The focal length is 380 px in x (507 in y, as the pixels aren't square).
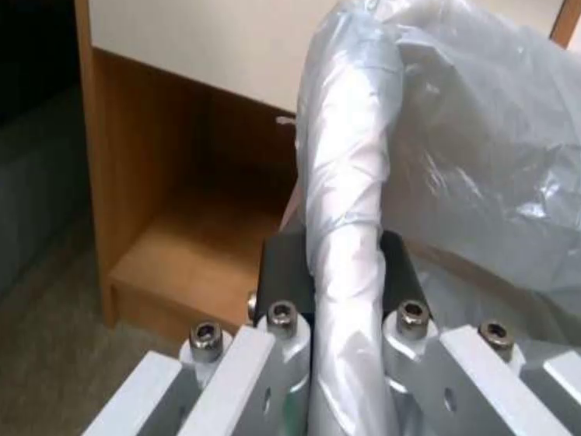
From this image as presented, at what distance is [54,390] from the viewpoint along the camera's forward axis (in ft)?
1.48

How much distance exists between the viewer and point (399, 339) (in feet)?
0.31

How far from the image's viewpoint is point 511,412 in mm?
67

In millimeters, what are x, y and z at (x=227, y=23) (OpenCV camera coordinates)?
(-51, -118, 310)

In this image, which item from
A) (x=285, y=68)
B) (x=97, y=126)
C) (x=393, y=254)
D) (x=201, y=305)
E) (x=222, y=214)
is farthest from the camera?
(x=222, y=214)

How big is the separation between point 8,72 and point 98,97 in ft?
0.37

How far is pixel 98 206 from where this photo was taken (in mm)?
444

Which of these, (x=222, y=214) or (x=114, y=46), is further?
(x=222, y=214)

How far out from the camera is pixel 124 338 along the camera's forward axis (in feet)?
1.69

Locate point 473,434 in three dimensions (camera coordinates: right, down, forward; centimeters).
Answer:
(3.6, 3.2, 7.4)

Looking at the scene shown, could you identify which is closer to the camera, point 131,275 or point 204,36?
point 204,36

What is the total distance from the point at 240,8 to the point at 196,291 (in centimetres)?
29.5

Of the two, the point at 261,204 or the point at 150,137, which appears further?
the point at 261,204

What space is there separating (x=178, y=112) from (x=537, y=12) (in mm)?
455

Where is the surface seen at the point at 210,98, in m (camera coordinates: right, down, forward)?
(-0.142, -0.160, 0.680)

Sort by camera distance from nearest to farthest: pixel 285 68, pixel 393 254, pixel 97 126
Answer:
1. pixel 393 254
2. pixel 285 68
3. pixel 97 126

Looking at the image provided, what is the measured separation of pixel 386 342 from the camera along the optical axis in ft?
0.31

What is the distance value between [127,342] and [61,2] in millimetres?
324

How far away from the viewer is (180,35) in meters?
0.33

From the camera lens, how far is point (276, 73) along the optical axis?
318mm

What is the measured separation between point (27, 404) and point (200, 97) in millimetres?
399

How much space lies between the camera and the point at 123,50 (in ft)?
1.14

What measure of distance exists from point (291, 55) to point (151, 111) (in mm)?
255
